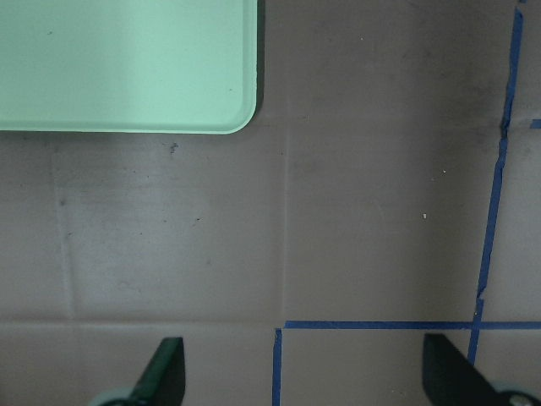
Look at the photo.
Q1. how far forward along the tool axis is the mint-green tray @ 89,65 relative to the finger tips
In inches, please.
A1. 9.9 inches

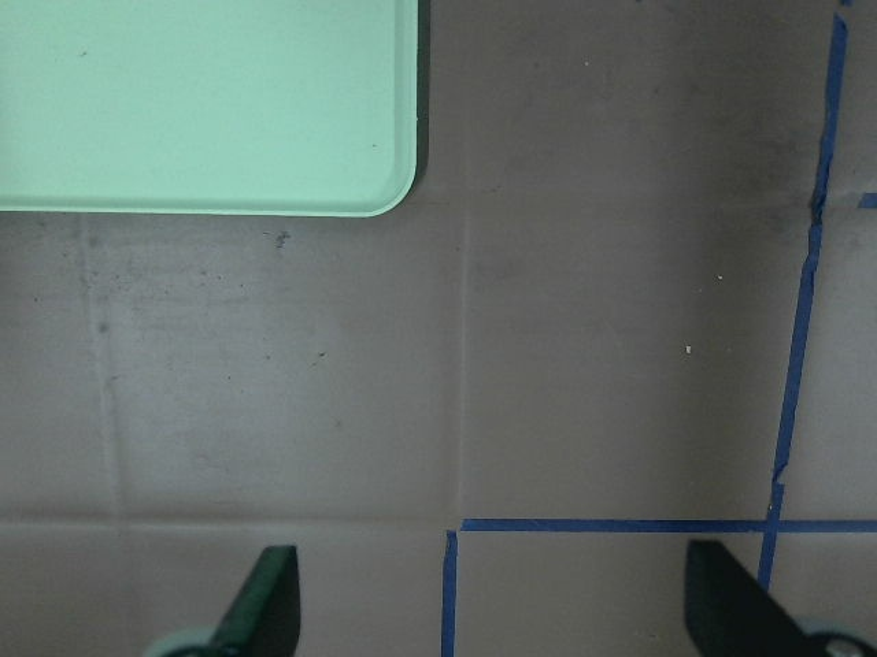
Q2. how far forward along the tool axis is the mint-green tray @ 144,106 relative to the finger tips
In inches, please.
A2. 9.9 inches

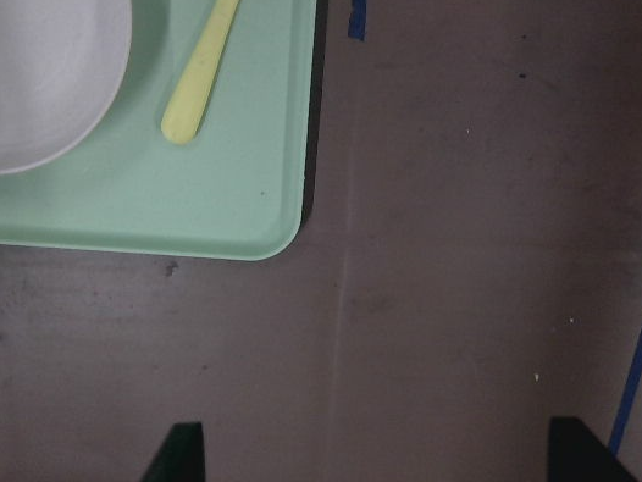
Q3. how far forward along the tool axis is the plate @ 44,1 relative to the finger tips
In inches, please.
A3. 7.5 inches

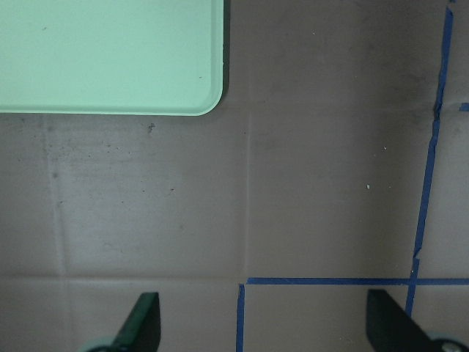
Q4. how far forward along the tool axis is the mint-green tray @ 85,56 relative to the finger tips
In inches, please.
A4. 9.9 inches

